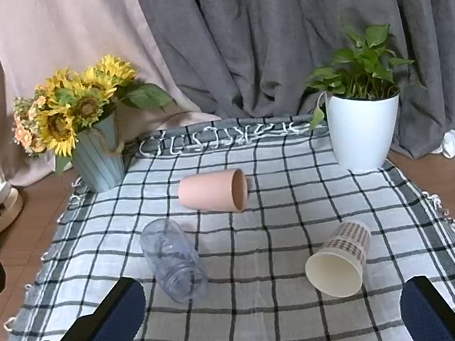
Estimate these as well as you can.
(1) Suppose someone stood far beyond both objects, looking straight back toward the camera. Which would be farther from them, the paper cup at (339, 266) or the sunflower vase?
Solution: The paper cup.
(2) A tight bounding box around the white potted plant must grow to also include the sunflower vase. Which side edge has to be pushed outward, the left or right one?
Solution: Left.
(3) If someone viewed this photo upside down, would the sunflower vase look higher than the pink cup at (212, 190) to them?
Solution: No.
(4) Suppose a laser rangefinder on the camera measures both. Which reflection returns sooner, the sunflower vase or the paper cup at (339, 266)?
Solution: The paper cup.
(5) Which way, right or left in the image, would the paper cup at (339, 266) be shoved if the pink cup at (212, 190) were pushed straight into it?
Solution: Right.
(6) Suppose the image is mirrored top-to-bottom; is the sunflower vase then positioned higher in it than the pink cup at (212, 190)?
Solution: No.
